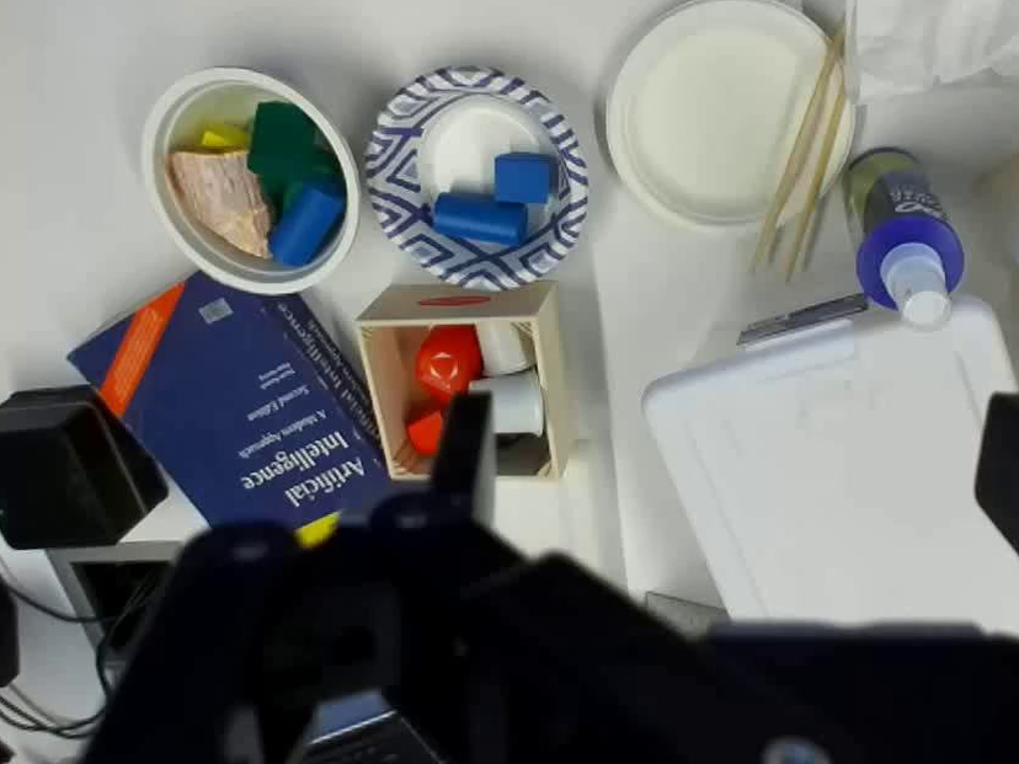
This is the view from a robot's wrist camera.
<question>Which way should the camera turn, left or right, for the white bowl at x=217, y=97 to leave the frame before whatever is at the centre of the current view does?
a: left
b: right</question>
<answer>b</answer>
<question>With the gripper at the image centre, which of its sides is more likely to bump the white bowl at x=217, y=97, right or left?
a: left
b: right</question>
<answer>a</answer>
